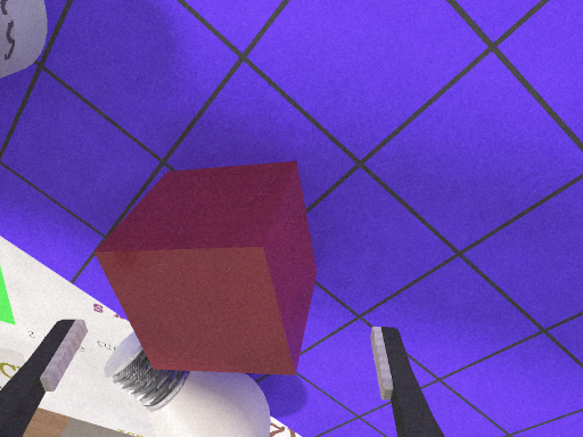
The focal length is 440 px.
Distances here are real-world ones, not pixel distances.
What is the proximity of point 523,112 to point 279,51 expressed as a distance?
0.075 meters

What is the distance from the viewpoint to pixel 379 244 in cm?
16.4

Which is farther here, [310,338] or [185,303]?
[310,338]

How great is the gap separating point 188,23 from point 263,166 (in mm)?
50

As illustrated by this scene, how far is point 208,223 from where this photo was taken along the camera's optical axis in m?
0.125

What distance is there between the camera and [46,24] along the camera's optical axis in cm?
14.0

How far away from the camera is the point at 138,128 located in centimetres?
15.5

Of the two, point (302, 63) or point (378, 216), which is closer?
point (302, 63)

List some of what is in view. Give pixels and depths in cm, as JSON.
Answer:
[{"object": "block", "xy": [216, 269], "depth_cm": 11.7}, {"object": "bulb", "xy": [190, 397], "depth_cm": 18.4}]

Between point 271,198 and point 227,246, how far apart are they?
2.5 cm

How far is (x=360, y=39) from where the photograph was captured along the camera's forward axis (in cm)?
12.6

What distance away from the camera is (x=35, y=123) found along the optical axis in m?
0.162

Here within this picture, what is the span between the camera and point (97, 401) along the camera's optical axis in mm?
265

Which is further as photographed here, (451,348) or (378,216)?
(451,348)

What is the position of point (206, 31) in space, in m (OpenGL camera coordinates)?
(-0.026, 0.057, -0.133)

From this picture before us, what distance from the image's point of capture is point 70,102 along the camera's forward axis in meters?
0.155

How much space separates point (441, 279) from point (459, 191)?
3.9 centimetres

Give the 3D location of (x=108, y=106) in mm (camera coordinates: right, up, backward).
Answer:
(-64, 39, -153)
